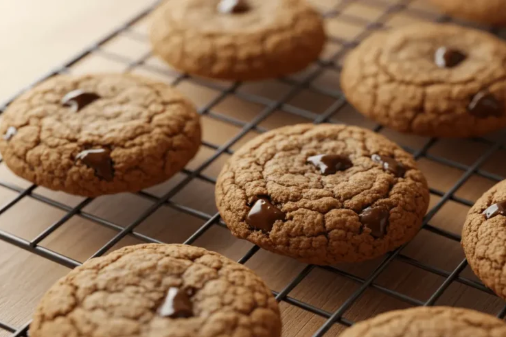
Along whichever side is longest, how long is the cookie at column 323, row 193? Reply in plain English.

About 74 millimeters, I think.

please estimate depth for the cookie at column 323, row 193
Reply in plain English.

Around 432 millimeters.

